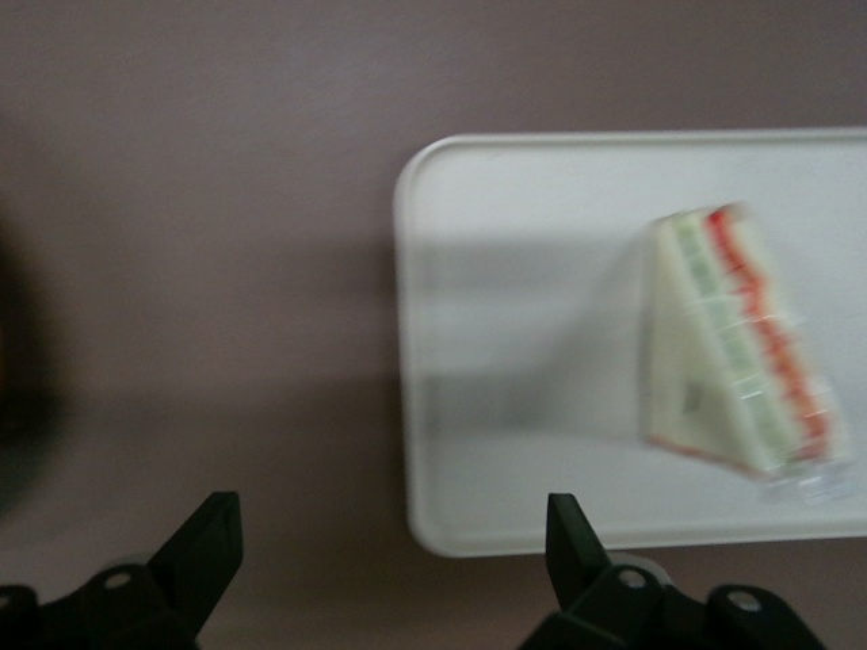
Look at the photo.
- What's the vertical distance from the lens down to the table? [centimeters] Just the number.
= 30.2
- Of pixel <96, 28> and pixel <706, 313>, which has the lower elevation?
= pixel <96, 28>
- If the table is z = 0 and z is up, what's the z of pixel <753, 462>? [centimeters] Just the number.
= 9.9
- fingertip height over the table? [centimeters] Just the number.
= 16.0
